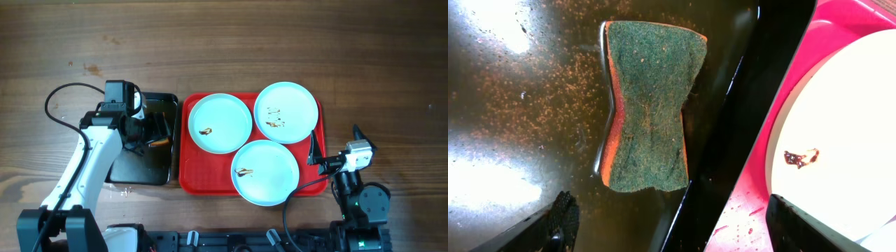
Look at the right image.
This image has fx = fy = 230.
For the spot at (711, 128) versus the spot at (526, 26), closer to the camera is the spot at (526, 26).
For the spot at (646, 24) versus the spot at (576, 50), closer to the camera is the spot at (646, 24).
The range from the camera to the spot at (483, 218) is 13.8 cm.
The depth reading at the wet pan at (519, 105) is 12.7 cm.
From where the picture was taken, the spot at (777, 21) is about 13.3 cm away.
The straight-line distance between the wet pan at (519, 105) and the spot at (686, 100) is 9.9 cm.
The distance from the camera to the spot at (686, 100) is 15.3 cm.
